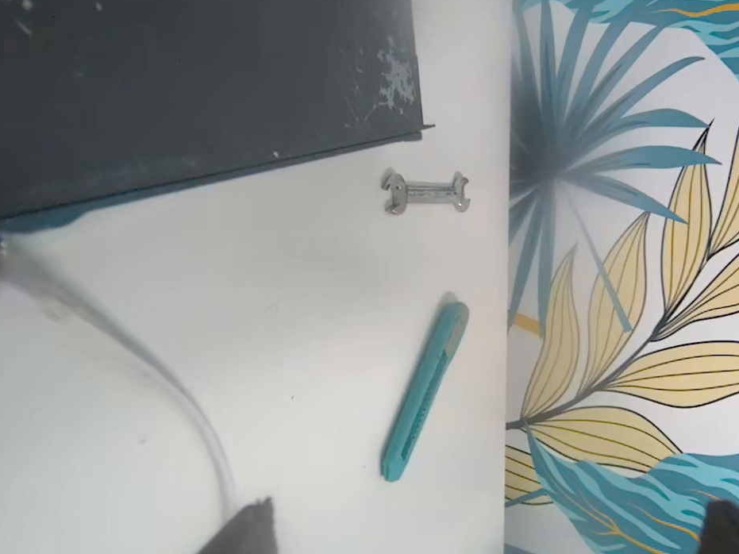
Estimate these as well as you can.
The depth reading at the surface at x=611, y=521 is 61.7 centimeters.
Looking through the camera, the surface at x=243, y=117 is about 19.6 centimeters away.
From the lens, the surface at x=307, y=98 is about 22.3 centimeters away.
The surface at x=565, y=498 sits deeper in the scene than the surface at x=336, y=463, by 31.0 centimeters.
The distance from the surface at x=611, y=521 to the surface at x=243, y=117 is 62.8 centimeters.
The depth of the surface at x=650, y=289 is 57.1 centimeters.
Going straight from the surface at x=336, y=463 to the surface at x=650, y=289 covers 42.4 centimeters.
